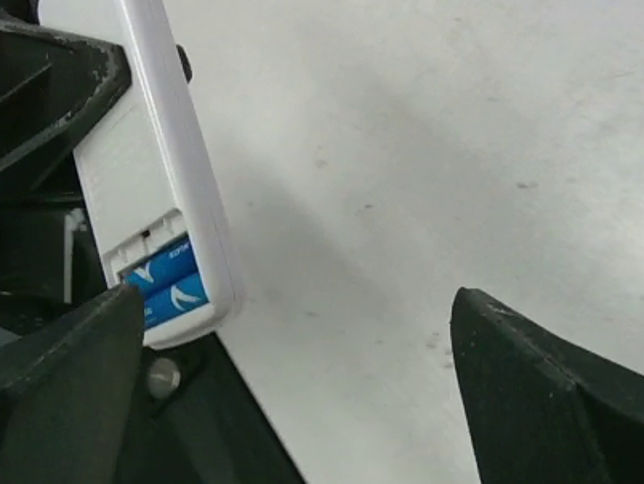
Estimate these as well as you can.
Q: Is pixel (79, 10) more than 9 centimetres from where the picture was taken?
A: Yes.
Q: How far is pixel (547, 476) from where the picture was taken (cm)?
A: 9.5
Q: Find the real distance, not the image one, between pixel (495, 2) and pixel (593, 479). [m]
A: 0.370
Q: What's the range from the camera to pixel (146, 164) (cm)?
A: 18.7
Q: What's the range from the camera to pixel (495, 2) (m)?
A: 0.394
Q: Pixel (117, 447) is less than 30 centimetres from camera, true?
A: Yes.
